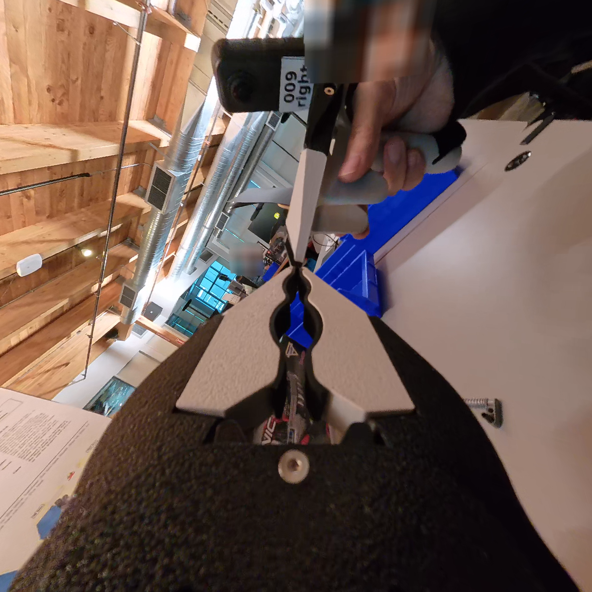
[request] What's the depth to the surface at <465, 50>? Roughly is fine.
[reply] About 0.16 m.
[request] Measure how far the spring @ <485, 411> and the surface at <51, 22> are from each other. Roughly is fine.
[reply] About 3.65 m.
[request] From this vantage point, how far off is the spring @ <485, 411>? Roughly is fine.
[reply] About 0.22 m.
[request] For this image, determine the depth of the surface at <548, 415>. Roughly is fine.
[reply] About 0.18 m.
